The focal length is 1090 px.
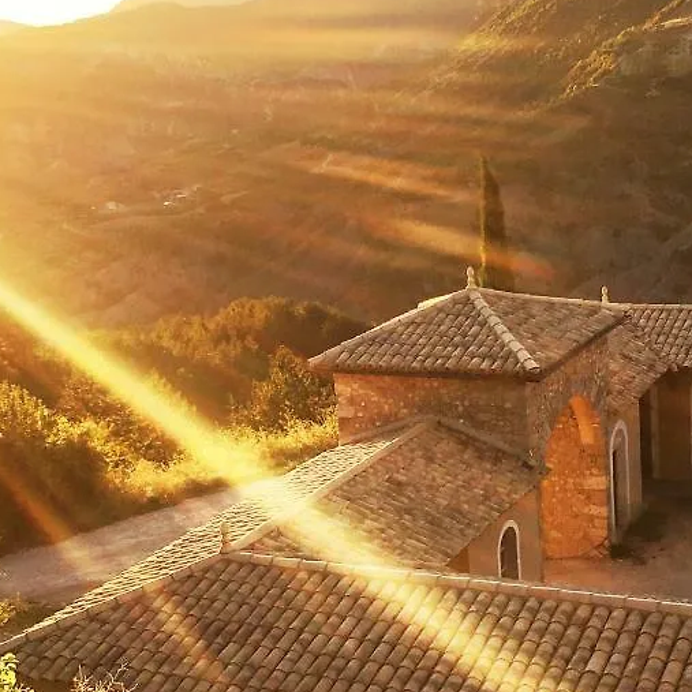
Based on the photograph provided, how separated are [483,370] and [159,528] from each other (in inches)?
375

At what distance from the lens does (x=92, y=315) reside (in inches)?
2652

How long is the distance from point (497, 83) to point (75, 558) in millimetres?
58744

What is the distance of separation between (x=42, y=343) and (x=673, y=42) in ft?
140

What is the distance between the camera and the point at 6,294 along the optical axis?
69162 mm

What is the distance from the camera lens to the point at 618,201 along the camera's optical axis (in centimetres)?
5596

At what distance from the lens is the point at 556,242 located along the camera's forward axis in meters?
55.8

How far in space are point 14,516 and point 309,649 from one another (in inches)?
576

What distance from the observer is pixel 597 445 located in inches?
751

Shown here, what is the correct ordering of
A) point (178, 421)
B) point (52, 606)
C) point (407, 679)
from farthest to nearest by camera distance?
1. point (178, 421)
2. point (52, 606)
3. point (407, 679)

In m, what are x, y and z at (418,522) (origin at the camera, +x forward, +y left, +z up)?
(13.61, -0.91, -2.22)

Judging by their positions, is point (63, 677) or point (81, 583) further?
point (81, 583)

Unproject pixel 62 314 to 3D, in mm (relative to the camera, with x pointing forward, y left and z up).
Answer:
(67824, 17422, 1886)

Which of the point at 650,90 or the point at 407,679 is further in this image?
the point at 650,90

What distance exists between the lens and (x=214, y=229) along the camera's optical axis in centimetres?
7234

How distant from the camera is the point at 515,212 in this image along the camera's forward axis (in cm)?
5818

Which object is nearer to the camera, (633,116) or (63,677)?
(63,677)

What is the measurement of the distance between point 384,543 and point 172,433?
18.4 meters

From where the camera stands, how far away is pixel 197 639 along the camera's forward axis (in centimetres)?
1087

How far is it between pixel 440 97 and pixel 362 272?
21.1 m

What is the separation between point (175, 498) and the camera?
81.0ft

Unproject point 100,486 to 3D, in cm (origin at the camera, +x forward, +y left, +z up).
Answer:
(2518, 566, -325)

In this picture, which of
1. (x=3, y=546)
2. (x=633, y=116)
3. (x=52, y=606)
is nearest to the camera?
(x=52, y=606)
